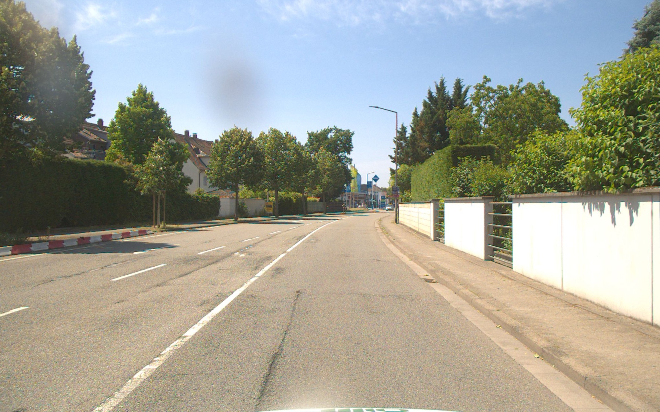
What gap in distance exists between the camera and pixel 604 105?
7.82 metres

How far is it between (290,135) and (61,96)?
1408 inches

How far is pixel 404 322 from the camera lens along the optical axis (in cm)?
730

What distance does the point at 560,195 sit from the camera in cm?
954

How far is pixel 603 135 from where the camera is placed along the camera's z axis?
7404mm

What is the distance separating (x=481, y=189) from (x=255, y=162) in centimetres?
2953

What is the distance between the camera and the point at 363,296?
9301 millimetres

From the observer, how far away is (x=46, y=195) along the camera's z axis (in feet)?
91.5

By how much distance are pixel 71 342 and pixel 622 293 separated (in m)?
6.87

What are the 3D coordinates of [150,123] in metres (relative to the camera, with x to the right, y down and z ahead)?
(-13.29, -5.42, 39.79)

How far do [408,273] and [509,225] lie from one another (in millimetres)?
3570

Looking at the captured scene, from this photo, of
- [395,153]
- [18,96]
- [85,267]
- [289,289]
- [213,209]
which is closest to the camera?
[289,289]

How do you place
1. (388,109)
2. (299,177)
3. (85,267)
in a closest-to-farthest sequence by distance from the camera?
(85,267) → (388,109) → (299,177)

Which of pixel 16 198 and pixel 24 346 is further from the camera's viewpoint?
pixel 16 198

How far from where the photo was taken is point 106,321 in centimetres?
717

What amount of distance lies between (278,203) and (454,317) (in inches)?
2381

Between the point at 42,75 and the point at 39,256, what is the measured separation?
6257 mm

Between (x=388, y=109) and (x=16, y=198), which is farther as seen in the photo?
(x=388, y=109)

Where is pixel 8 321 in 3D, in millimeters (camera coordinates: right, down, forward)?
(-4266, 1480, 7232)

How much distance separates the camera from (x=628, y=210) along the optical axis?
23.8ft

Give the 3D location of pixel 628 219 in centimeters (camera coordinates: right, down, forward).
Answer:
(384, 22, 727)

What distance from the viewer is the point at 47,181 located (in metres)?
28.0

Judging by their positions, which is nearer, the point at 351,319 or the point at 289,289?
the point at 351,319
